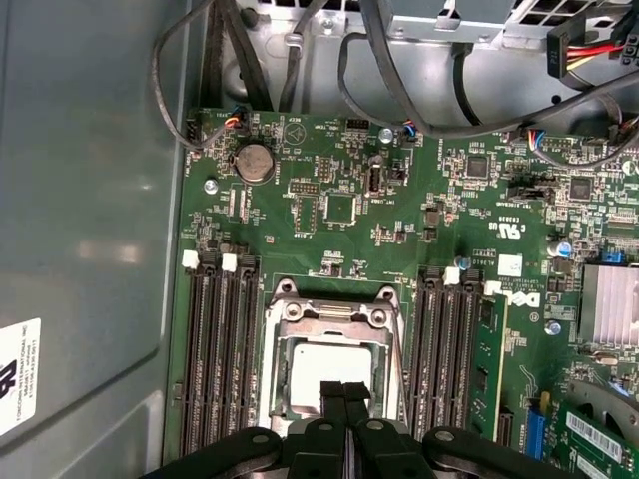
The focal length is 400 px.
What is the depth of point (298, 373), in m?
0.211
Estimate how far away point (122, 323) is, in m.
0.171
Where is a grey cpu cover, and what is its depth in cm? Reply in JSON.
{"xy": [334, 317], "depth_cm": 21.3}
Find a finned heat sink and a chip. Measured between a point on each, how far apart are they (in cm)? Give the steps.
Finned heat sink: pixel (607, 303), depth ≈ 20.5 cm
Chip: pixel (322, 364), depth ≈ 21.1 cm
Gap in the image plane ≈ 15.3 cm
Depth gap = 21.1 - 20.5 = 0.6 cm
Distance = √(gap in the image plane² + depth gap²) = √(15.3² + 0.6²) = 15.3 cm
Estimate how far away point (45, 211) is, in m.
0.117
